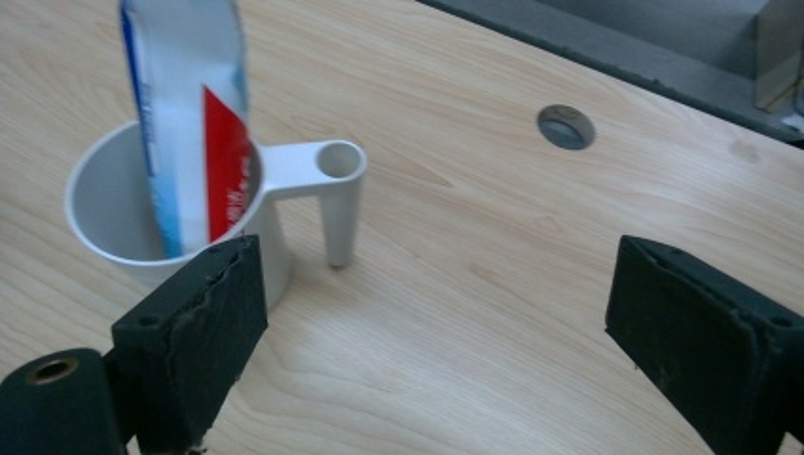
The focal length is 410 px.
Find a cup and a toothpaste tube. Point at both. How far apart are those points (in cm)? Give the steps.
Cup: at (306, 169), depth ~ 17.1 cm
Toothpaste tube: at (182, 33), depth ~ 13.1 cm
Offset in the image plane ~ 4.9 cm
Depth offset = 17.1 - 13.1 = 4.0 cm
Straight-line distance = sqrt(offset in the image plane**2 + depth offset**2) = sqrt(4.9**2 + 4.0**2) = 6.3 cm
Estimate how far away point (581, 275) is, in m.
0.273
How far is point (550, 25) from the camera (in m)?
1.380
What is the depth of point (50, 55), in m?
0.318
